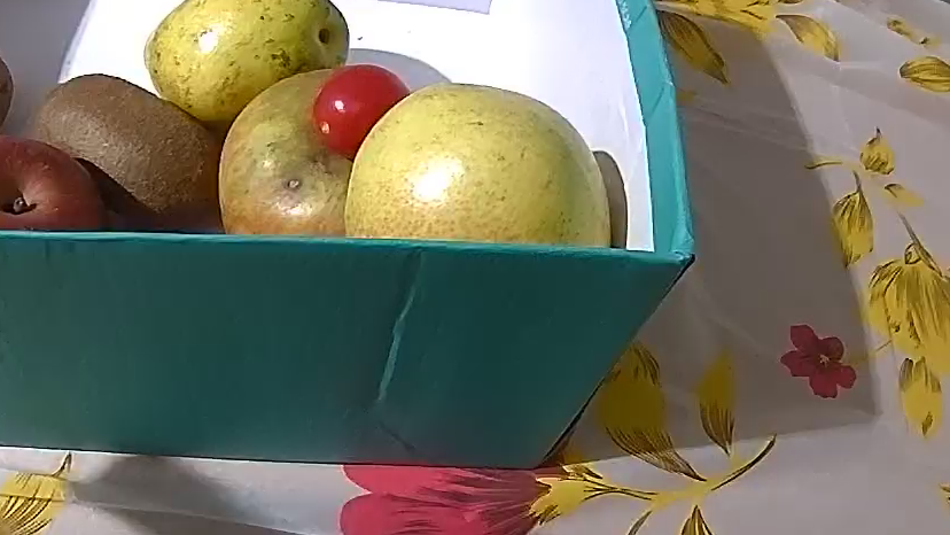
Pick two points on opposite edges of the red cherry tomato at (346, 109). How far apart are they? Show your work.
True size: about 2.4 cm
Edge pixels: (322, 140), (382, 67)
Size in pixels = sqrt((382 - 322)^2 + (140 - 67)^2) = 94 px
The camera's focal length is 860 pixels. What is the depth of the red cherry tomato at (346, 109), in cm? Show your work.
Distance from the camera = focal length * true size / size in pixels = 860 * 2.4 / 94 = 22.0 cm
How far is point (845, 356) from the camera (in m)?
0.29
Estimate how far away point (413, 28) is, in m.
0.33
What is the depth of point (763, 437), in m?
0.27
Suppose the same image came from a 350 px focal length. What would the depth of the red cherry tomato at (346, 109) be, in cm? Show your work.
Distance from the camera = focal length * true size / size in pixels = 350 * 2.4 / 94 = 8.9 cm
